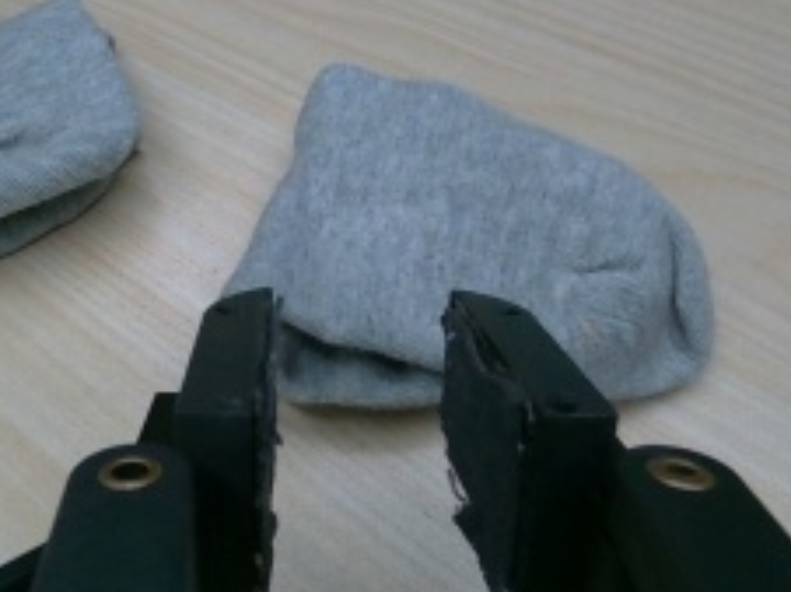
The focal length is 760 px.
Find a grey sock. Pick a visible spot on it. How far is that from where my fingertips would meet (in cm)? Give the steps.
Where the fingertips would meet: pixel (356, 348), depth ≈ 11.2 cm
Grey sock: pixel (439, 197), depth ≈ 15.8 cm
Ahead = object depth − fingertip depth = 15.8 − 11.2 = 4.6 cm
Right of the fingertips ≈ 2.1 cm
Down from the fingertips ≈ -2.9 cm
Total distance = √(ahead² + right² + down²) = √(4.6² + 2.1² + (-2.9)²) = 5.8 cm
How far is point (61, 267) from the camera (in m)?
0.181
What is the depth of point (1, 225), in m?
0.187
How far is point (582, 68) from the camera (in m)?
0.217
